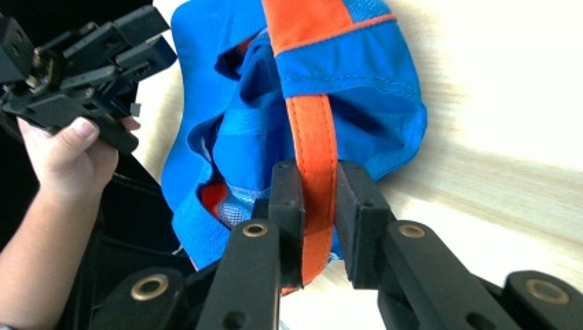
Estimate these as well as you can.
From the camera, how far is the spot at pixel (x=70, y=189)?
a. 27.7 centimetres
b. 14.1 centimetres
a
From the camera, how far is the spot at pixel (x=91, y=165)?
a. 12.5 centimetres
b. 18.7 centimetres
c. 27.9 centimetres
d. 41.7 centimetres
c
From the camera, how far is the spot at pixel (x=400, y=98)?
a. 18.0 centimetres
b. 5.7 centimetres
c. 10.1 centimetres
c
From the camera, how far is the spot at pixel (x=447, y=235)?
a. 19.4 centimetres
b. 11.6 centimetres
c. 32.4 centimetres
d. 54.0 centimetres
b
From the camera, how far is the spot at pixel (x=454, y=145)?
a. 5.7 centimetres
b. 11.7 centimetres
b
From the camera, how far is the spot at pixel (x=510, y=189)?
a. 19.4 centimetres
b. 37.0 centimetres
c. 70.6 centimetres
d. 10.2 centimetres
d
